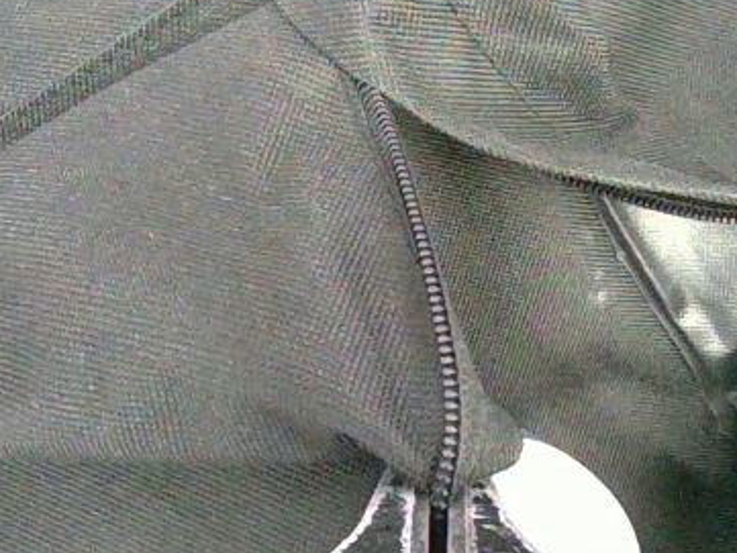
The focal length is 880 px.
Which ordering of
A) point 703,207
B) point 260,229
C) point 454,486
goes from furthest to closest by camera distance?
point 703,207, point 260,229, point 454,486

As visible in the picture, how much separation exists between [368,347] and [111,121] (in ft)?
0.210

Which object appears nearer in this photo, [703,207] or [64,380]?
[64,380]

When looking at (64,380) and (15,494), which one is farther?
(15,494)

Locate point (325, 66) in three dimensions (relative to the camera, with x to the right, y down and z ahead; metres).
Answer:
(-0.007, -0.035, 0.154)

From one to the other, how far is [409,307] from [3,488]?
3.95 inches

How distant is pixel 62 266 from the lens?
0.150 m

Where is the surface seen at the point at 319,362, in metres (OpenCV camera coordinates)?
(-0.007, 0.013, 0.132)

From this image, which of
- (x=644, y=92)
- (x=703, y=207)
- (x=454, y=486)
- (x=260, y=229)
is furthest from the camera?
(x=644, y=92)

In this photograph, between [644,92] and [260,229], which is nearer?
[260,229]

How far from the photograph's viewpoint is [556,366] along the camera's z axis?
0.212 m

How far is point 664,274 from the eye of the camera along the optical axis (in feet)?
0.682

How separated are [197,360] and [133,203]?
3.0cm

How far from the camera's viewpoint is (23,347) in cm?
14.9

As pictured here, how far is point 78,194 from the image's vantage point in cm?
15.4

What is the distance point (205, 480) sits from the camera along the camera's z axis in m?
0.170

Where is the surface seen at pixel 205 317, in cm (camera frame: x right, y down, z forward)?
(-2.5, 0.7, 14.1)

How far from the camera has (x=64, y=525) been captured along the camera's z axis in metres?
0.180

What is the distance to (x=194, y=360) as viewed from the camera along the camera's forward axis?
0.139 meters

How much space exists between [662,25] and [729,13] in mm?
20

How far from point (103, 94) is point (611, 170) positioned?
92 millimetres

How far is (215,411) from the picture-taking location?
0.452ft

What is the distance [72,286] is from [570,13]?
10.2 cm
